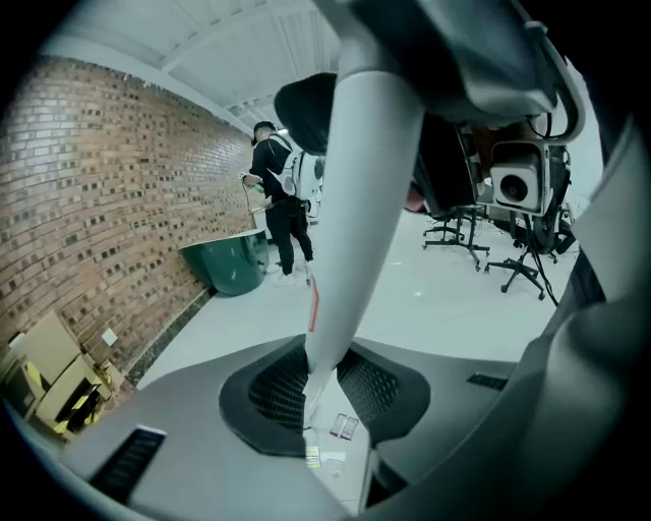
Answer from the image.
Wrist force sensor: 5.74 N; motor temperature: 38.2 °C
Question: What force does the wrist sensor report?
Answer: 5.74 N

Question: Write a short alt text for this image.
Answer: Fisheye view past grey equipment of a person standing by a brick wall in a bright room.

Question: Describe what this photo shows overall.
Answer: A wide fisheye view shows a room with a brick wall on the left, a glossy pale floor and a white ceiling. A person in dark clothes and a cap stands near a green tub-like object, wearing a white device on their back. Pale grey equipment fills the foreground, and office chairs and a white camera-like device are on the right.

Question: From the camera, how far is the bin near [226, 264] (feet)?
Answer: Around 4.0 ft

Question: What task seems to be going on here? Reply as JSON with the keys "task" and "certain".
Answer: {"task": "unclear; a person wearing a white device on their back stands near a green tub-like object", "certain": false}

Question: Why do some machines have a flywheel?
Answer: A flywheel stores rotational energy and helps keep the machine's speed steady.

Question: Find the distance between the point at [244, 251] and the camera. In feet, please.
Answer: Around 4.4 ft

